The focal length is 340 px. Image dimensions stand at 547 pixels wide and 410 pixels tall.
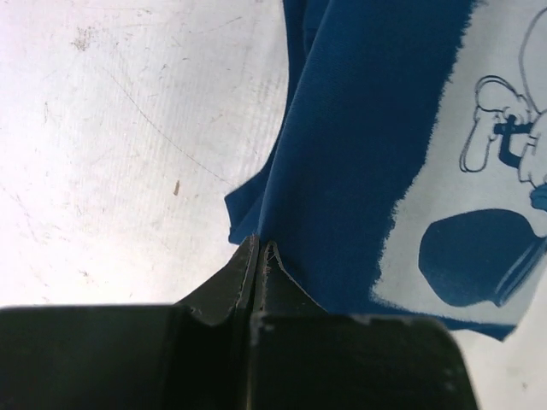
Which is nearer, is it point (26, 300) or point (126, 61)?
point (126, 61)

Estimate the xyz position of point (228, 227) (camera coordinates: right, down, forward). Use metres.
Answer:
(-0.035, 0.015, 0.268)

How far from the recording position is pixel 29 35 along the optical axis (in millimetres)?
254

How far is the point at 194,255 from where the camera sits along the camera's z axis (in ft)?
0.916

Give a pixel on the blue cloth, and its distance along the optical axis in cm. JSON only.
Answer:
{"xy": [360, 154], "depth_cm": 21.8}

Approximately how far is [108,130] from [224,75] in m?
0.103

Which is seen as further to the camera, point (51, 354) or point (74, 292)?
point (74, 292)

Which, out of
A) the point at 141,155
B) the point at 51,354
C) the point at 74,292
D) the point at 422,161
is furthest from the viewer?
the point at 74,292

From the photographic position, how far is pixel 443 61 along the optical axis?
0.692 feet

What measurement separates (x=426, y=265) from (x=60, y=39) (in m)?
0.323

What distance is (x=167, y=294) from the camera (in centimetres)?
29.2

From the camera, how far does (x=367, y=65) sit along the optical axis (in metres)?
0.201

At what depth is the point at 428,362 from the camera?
0.030 m

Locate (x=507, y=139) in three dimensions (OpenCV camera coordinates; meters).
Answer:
(0.155, -0.046, 0.221)

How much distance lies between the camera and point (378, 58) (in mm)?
202

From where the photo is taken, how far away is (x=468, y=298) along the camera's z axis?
250mm

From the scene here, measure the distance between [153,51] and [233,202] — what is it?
124 millimetres

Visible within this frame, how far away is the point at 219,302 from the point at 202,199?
0.194m
